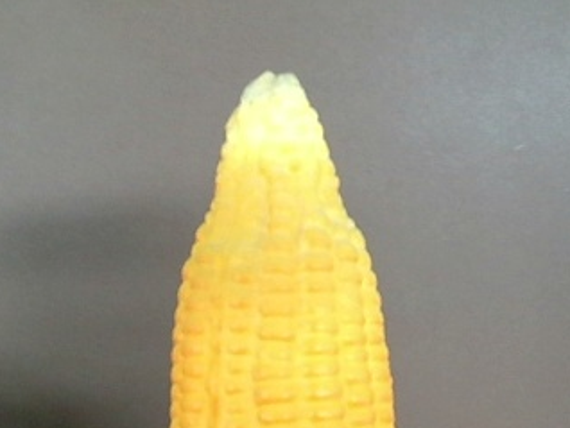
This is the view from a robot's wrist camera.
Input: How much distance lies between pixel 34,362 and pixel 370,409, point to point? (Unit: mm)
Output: 312
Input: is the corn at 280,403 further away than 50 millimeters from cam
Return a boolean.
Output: True
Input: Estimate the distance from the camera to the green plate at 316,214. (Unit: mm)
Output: Not in the image.
